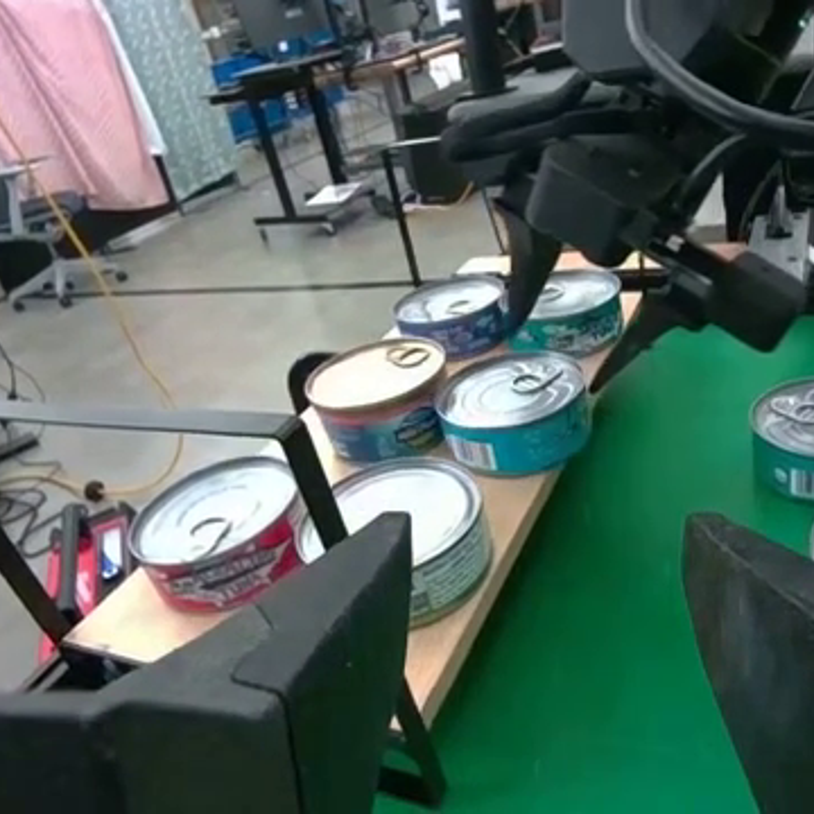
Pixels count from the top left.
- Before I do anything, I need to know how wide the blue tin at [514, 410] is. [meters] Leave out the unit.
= 0.079
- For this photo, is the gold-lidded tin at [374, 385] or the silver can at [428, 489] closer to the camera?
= silver can
